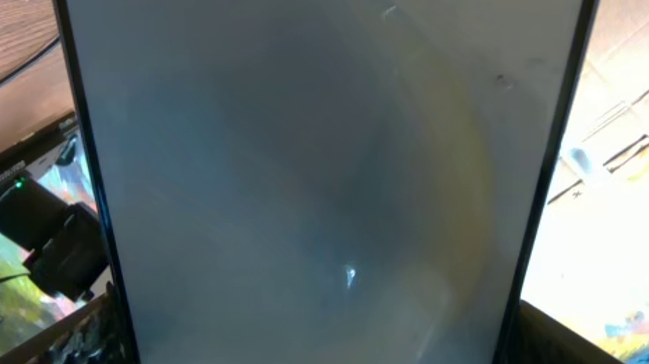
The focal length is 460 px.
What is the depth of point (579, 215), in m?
1.021
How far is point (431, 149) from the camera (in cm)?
7.2
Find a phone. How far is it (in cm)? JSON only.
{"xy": [323, 49], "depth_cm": 6.6}
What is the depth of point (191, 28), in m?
0.065
